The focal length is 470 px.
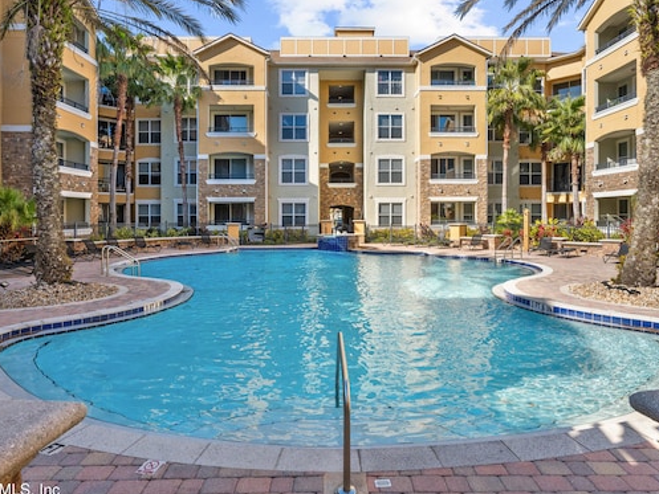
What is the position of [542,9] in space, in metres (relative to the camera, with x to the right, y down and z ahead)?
(5.99, -6.65, 12.96)

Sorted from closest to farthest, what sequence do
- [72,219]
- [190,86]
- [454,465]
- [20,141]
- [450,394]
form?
1. [454,465]
2. [450,394]
3. [20,141]
4. [72,219]
5. [190,86]

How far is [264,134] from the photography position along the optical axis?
3139 cm

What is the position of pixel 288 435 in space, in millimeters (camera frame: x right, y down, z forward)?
(-426, 1959, 5013)

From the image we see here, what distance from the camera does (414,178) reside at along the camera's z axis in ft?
107

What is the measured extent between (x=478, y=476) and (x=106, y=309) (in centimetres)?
813

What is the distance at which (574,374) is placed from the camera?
657cm

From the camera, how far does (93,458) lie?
3.74 m

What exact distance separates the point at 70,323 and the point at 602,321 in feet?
31.8

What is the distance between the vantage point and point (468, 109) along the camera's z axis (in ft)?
107

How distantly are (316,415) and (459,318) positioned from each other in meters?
5.20

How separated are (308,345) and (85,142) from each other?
22485 mm

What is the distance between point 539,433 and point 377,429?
1.70 m

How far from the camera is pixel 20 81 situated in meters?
21.0

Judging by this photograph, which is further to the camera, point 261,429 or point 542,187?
point 542,187

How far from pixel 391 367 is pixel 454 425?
6.40 ft

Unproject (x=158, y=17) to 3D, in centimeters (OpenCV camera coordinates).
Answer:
(-451, -606, 1243)

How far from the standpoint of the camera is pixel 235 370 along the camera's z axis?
23.0ft

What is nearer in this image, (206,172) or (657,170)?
(657,170)

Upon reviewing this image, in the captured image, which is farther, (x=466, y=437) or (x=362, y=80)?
(x=362, y=80)

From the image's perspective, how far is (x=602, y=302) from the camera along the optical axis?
978 cm

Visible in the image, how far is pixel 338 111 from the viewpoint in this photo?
113 ft

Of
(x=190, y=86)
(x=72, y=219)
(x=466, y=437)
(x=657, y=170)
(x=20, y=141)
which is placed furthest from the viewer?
(x=190, y=86)
